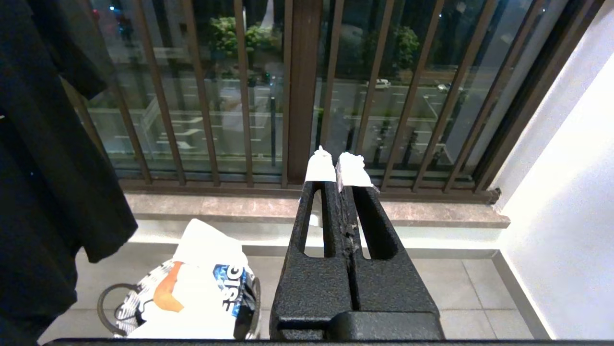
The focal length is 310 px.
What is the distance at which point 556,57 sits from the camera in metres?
0.834

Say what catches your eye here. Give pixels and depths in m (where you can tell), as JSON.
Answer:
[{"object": "laundry basket", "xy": [107, 300]}, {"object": "grey tiled floor", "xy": [461, 288], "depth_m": 1.204}, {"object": "white printed garment", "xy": [201, 283], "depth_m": 0.838}]

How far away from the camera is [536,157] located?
97.3 centimetres

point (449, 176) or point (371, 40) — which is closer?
point (371, 40)

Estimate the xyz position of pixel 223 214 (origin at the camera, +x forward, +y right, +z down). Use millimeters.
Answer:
(1108, -308, 146)

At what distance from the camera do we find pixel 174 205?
1.122m

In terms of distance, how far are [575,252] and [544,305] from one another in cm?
24.5

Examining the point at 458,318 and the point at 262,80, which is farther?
the point at 458,318

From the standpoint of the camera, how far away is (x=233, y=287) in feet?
2.750

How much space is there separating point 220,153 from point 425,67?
715 mm

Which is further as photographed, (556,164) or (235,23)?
(556,164)

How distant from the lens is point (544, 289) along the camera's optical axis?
1.054 meters

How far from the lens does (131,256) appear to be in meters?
1.238

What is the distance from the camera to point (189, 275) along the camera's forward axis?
0.864 m

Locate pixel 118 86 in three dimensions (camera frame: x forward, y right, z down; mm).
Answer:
(905, -560, -254)

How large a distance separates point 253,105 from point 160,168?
449 millimetres

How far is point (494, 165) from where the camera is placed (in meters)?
1.083

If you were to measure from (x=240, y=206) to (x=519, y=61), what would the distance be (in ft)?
3.282
